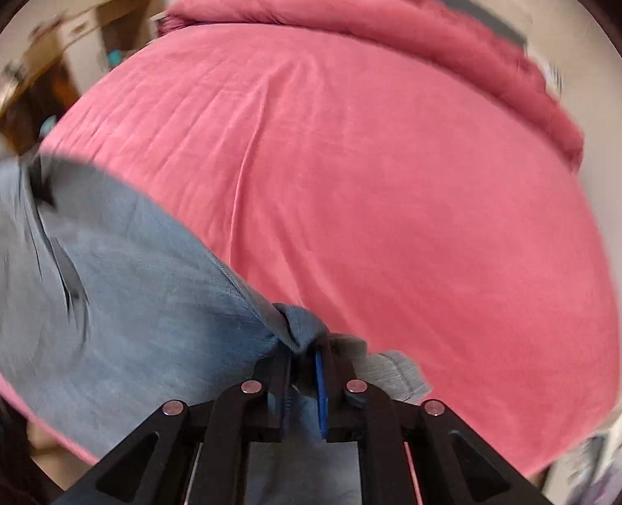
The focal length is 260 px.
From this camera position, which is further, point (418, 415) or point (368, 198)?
point (368, 198)

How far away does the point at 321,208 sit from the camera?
0.800ft

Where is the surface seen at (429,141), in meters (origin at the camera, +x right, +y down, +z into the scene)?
(0.178, -0.169, 0.328)

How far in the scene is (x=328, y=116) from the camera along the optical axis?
30.9 centimetres

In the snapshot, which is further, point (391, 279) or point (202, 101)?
point (202, 101)

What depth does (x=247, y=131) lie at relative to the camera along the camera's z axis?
0.275m

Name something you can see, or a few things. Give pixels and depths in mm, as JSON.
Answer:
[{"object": "pants", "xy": [114, 293], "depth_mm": 151}]

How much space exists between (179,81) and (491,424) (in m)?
0.654

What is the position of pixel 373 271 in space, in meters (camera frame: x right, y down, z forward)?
(0.057, 0.017, 0.226)

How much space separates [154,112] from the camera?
0.282 metres

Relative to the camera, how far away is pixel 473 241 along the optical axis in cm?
26.1

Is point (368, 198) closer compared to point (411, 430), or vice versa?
point (411, 430)

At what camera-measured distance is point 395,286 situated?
0.224m

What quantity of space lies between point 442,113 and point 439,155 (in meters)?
0.151

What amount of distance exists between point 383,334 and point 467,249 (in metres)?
0.147

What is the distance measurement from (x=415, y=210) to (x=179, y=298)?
24.4cm

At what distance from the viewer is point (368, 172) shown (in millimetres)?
274

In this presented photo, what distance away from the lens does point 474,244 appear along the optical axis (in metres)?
0.260
